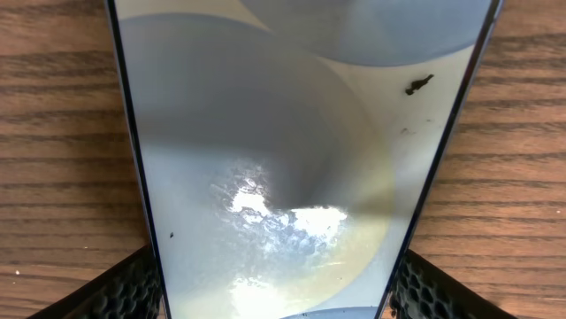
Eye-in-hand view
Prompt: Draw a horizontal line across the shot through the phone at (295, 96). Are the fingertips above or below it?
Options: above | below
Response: below

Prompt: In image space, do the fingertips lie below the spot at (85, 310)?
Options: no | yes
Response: no

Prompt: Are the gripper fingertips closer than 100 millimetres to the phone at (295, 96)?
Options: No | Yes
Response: Yes

